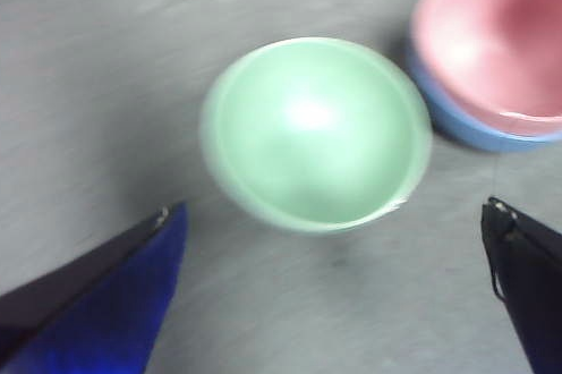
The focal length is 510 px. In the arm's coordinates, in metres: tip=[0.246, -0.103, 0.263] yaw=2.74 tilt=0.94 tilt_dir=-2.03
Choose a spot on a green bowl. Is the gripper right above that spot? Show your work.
Green bowl: at (315, 132)
Going straight down, the gripper lands at: (305, 364)
Gap right in the picture ≈ 0.002 m
Gap up in the picture ≈ 0.169 m
Picture right, in the arm's axes = (cos(yaw), sin(yaw)) = (cos(2.74), sin(2.74)) = (-0.920, 0.391)
Picture up, in the arm's axes = (-sin(yaw), cos(yaw)) = (-0.391, -0.920)
Move = gap right × picture right + gap up × picture up = 0.002 × (-0.920, 0.391) + 0.169 × (-0.391, -0.920) = (-0.068, -0.155) m
Goal = tip + move = (0.246, -0.103) + (-0.068, -0.155) = (0.178, -0.258) m
Distance to move = √((-0.068)² + (-0.155)²) = 0.169 m
Lined up (within 0.02 m)? 0.169 ≥ 0.02, so no
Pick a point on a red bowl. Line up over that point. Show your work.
Red bowl: at (513, 56)
Going straight down, the gripper lands at: (305, 364)
Gap right in the picture ≈ 0.180 m
Gap up in the picture ≈ 0.251 m
Picture right, in the arm's axes = (cos(yaw), sin(yaw)) = (cos(2.74), sin(2.74)) = (-0.920, 0.391)
Picture up, in the arm's axes = (-sin(yaw), cos(yaw)) = (-0.391, -0.920)
Move = gap right × picture right + gap up × picture up = 0.180 × (-0.920, 0.391) + 0.251 × (-0.391, -0.920) = (-0.264, -0.161) m
Goal = tip + move = (0.246, -0.103) + (-0.264, -0.161) = (-0.018, -0.264) m
Distance to move = √((-0.264)² + (-0.161)²) = 0.309 m
Lined up to begin with (within 0.02 m)? 0.309 ≥ 0.02, so no
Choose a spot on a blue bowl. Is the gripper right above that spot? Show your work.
Blue bowl: at (476, 132)
Going straight down, the gripper lands at: (305, 364)
Gap right in the picture ≈ 0.120 m
Gap up in the picture ≈ 0.149 m
Picture right, in the arm's axes = (cos(yaw), sin(yaw)) = (cos(2.74), sin(2.74)) = (-0.920, 0.391)
Picture up, in the arm's axes = (-sin(yaw), cos(yaw)) = (-0.391, -0.920)
Move = gap right × picture right + gap up × picture up = 0.120 × (-0.920, 0.391) + 0.149 × (-0.391, -0.920) = (-0.169, -0.090) m
Goal = tip + move = (0.246, -0.103) + (-0.169, -0.090) = (0.077, -0.193) m
Distance to move = √((-0.169)² + (-0.090)²) = 0.191 m
Lined up (within 0.02 m)? 0.191 ≥ 0.02, so no
